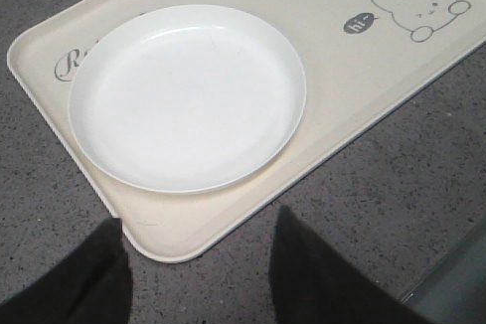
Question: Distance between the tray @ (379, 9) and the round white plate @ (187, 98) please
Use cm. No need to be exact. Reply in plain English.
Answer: I get 19 centimetres.

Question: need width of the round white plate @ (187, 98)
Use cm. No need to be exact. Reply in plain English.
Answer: Probably around 18 centimetres.

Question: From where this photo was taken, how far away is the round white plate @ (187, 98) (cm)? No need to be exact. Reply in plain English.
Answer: Maybe 39 centimetres.

